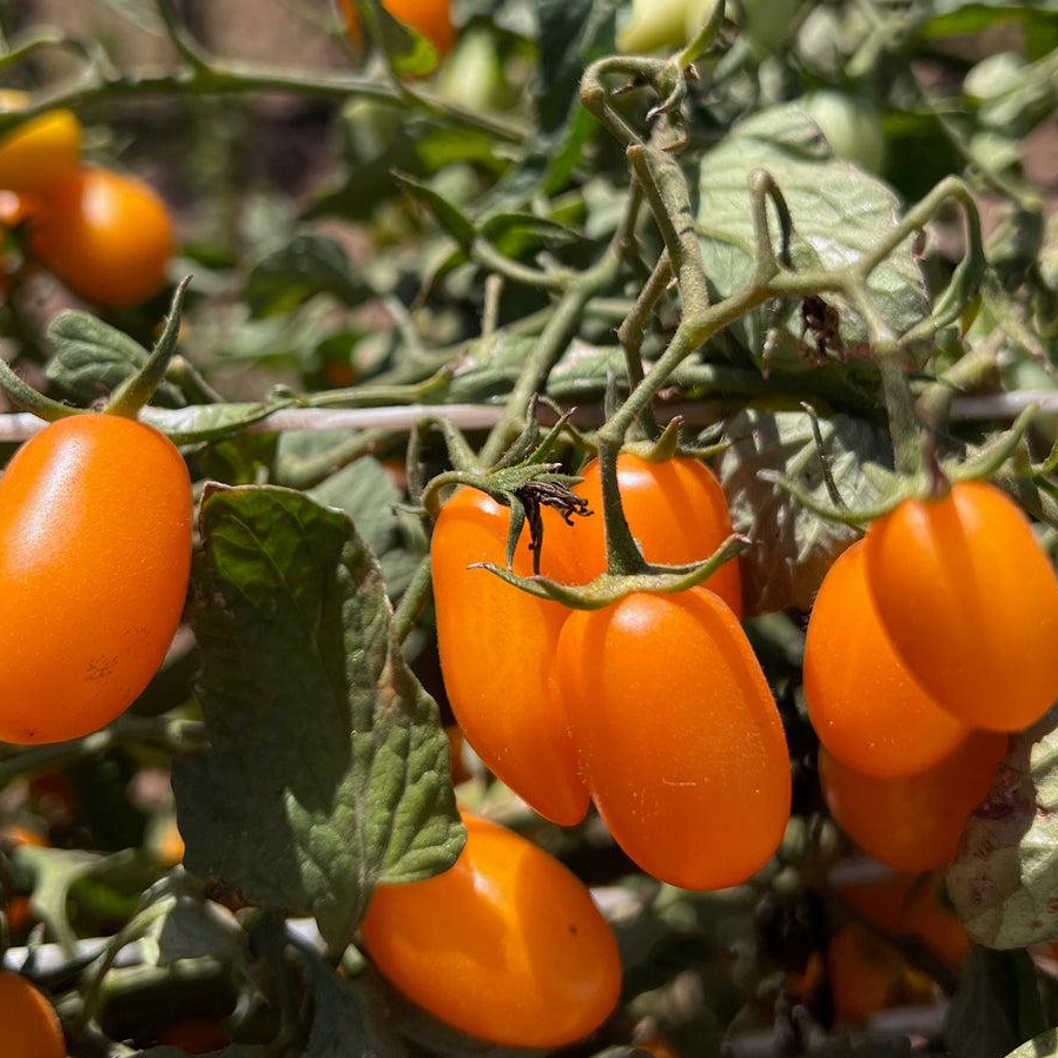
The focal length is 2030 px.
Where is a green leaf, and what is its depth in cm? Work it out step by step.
Position in the image: (308, 720)
Opposite edges: (262, 487), (346, 940)
Apparent size = sqrt((346 - 262)^2 + (940 - 487)^2) = 461 px
Real size ≈ 6.1 cm
Depth = focal length * real size / apparent size = 2030 * 6.1 / 461 = 26.9 cm
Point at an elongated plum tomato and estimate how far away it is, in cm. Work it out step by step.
Position in the image: (504, 653)
Opposite edges: (465, 487), (547, 818)
Apparent size = sqrt((547 - 465)^2 + (818 - 487)^2) = 341 px
Real size ≈ 4.2 cm
Depth = focal length * real size / apparent size = 2030 * 4.2 / 341 = 25.0 cm
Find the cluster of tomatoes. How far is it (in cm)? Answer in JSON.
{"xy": [51, 211], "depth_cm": 39.4}
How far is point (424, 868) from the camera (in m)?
0.263
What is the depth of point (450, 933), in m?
0.266
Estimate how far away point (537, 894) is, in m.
0.269
